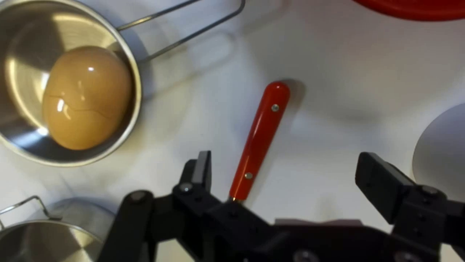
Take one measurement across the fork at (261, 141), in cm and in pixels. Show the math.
Real size ≈ 1.7 cm
Endpoints: (248, 137), (270, 145)
Apparent size = √((270 - 248)² + (145 - 137)²) = 23 px
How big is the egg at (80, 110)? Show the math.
Real size ≈ 6.3 cm
Endpoints: (66, 148), (105, 48)
Apparent size = √((105 - 66)² + (148 - 48)²) = 107 px
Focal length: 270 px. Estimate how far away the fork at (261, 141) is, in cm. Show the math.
Distance from the camera = focal length × real size / apparent size = 270 × 1.7 / 23 = 20.0 cm
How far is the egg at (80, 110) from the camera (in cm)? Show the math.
Distance from the camera = focal length × real size / apparent size = 270 × 6.3 / 107 = 15.9 cm
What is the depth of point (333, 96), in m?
0.186
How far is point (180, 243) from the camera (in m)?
0.119
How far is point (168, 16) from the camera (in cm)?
17.1
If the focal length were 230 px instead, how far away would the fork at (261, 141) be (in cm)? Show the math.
Distance from the camera = focal length × real size / apparent size = 230 × 1.7 / 23 = 17.0 cm
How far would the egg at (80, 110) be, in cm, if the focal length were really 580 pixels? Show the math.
Distance from the camera = focal length × real size / apparent size = 580 × 6.3 / 107 = 34.1 cm
